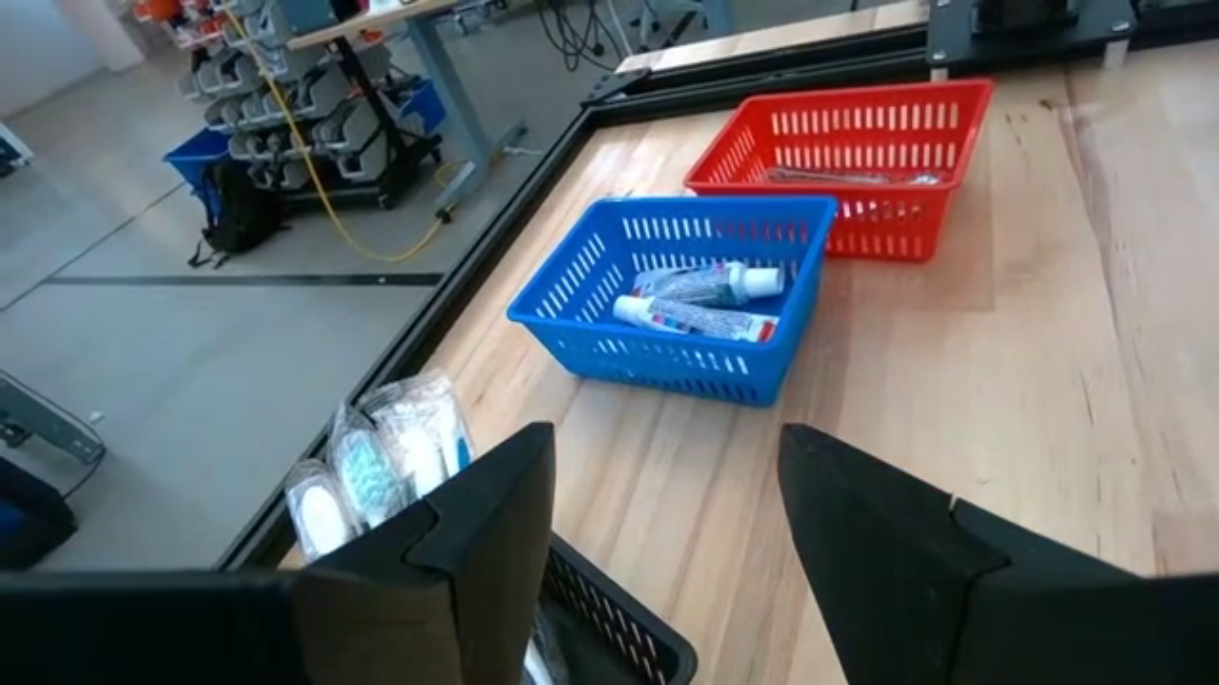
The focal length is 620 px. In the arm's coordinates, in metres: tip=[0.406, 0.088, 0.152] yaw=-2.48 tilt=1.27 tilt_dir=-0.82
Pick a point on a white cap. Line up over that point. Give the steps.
White cap: pixel (764, 278)
Where the gripper would land: below the picture
Gap right in the picture: about 0.041 m
Gap up in the picture: about 0.224 m
Picture right, in the arm's axes = (cos(yaw), sin(yaw)) = (cos(-2.48), sin(-2.48)) = (-0.789, -0.614)
Picture up, in the arm's axes = (-sin(yaw), cos(yaw)) = (0.614, -0.789)
Move = gap right * picture right + gap up * picture up = 0.041 * (-0.789, -0.614) + 0.224 * (0.614, -0.789) = (0.105, -0.202) m
New position = tip + move = (0.406, 0.088) + (0.105, -0.202) = (0.511, -0.114) m
Length of the move = sqrt(0.105^2 + (-0.202)^2) = 0.228 m
Already lined up (within 0.02 m)? 0.228 >= 0.02, so no
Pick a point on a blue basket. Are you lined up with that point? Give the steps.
Blue basket: pixel (633, 236)
Where the gripper would land: below the picture
Gap right in the picture: about -0.029 m
Gap up in the picture: about 0.281 m
Picture right, in the arm's axes = (cos(yaw), sin(yaw)) = (cos(-2.48), sin(-2.48)) = (-0.789, -0.614)
Picture up, in the arm's axes = (-sin(yaw), cos(yaw)) = (0.614, -0.789)
Move = gap right * picture right + gap up * picture up = -0.029 * (-0.789, -0.614) + 0.281 * (0.614, -0.789) = (0.195, -0.204) m
New position = tip + move = (0.406, 0.088) + (0.195, -0.204) = (0.601, -0.116) m
Length of the move = sqrt(0.195^2 + (-0.204)^2) = 0.282 m
Lined up (within 0.02 m)? 0.282 >= 0.02, so no
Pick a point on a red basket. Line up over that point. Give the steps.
Red basket: pixel (896, 130)
Where the gripper would land: below the picture
Gap right in the picture: about 0.148 m
Gap up in the picture: about 0.322 m
Picture right, in the arm's axes = (cos(yaw), sin(yaw)) = (cos(-2.48), sin(-2.48)) = (-0.789, -0.614)
Picture up, in the arm's axes = (-sin(yaw), cos(yaw)) = (0.614, -0.789)
Move = gap right * picture right + gap up * picture up = 0.148 * (-0.789, -0.614) + 0.322 * (0.614, -0.789) = (0.081, -0.345) m
New position = tip + move = (0.406, 0.088) + (0.081, -0.345) = (0.487, -0.257) m
Length of the move = sqrt(0.081^2 + (-0.345)^2) = 0.354 m
Already lined up (within 0.02 m)? 0.354 >= 0.02, so no
